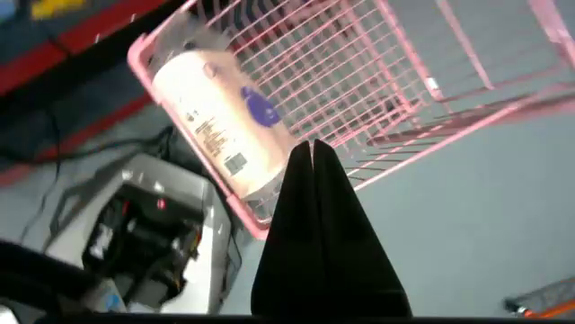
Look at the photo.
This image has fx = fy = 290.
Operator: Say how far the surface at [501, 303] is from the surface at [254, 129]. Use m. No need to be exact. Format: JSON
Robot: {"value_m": 1.25}
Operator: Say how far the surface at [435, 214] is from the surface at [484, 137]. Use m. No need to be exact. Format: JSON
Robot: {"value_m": 0.31}
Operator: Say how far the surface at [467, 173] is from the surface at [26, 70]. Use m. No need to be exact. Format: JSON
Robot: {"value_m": 1.25}
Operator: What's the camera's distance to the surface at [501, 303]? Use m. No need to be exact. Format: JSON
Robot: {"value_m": 1.10}
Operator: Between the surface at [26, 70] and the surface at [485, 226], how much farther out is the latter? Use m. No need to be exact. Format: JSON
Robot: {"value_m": 0.43}
